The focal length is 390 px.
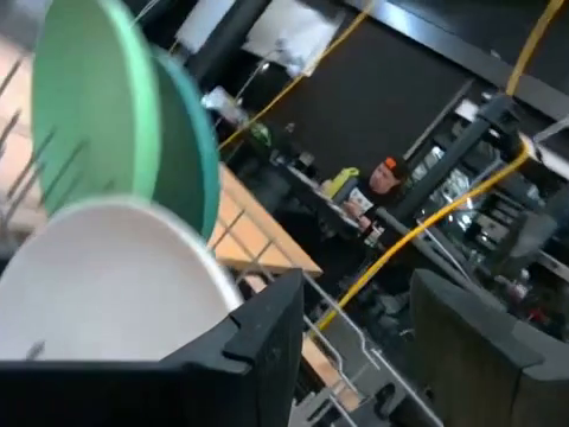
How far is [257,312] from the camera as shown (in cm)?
7.5

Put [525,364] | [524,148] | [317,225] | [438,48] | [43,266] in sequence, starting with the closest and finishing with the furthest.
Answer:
[525,364]
[43,266]
[524,148]
[317,225]
[438,48]

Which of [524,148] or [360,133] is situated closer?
[524,148]

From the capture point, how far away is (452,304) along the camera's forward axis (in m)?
0.07

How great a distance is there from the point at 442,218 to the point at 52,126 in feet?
2.70

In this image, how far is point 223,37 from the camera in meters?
1.92

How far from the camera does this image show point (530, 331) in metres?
0.06

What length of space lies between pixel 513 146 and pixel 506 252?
2.517 ft

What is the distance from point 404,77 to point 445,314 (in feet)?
11.72

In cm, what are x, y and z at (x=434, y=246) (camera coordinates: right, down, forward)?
(34.7, 7.5, 86.1)

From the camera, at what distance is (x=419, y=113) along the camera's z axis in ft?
10.60

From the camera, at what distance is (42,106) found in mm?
406

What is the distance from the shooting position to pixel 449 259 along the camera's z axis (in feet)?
2.74

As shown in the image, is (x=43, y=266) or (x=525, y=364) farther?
(x=43, y=266)

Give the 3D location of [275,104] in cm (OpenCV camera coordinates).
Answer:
(-7.6, -102.0, 363.6)

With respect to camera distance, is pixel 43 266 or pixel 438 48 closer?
pixel 43 266

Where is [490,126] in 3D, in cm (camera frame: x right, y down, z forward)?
(49.1, -20.8, 87.8)

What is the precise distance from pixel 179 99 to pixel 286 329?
28.9 centimetres

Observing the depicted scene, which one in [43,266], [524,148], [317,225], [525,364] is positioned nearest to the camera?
[525,364]

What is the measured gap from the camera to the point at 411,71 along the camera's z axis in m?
3.26

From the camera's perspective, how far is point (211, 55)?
1938 millimetres

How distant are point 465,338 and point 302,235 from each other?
2.46 metres

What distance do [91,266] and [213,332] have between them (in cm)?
15.0
